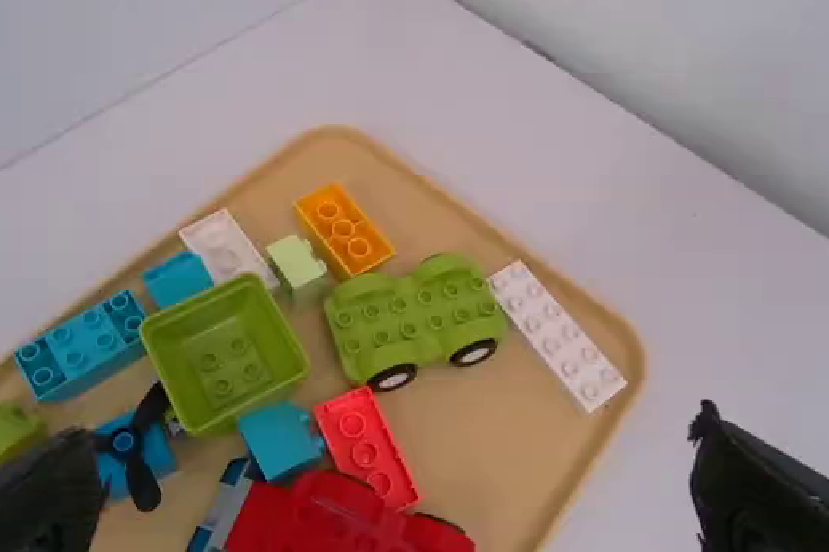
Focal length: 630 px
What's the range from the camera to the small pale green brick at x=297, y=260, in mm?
348
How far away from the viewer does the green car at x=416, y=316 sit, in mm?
348
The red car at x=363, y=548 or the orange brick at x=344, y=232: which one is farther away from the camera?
orange brick
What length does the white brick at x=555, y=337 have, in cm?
9.6
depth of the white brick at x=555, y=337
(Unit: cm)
36.3
